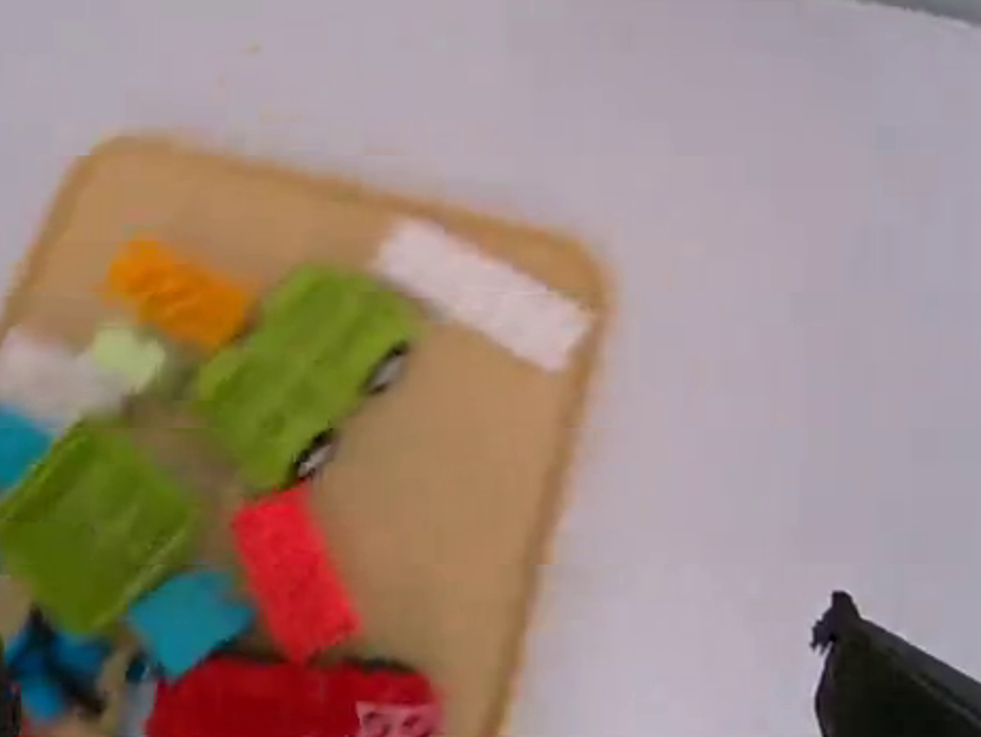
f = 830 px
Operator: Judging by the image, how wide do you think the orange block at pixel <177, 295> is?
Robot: 3.6 cm.
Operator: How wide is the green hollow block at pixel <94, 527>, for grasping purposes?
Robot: 6.8 cm.
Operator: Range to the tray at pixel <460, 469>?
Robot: 35.3 cm.
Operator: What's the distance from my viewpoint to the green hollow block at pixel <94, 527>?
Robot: 32.7 cm.
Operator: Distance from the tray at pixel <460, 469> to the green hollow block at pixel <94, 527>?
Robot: 14.9 cm.
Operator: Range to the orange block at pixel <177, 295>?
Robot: 36.4 cm.
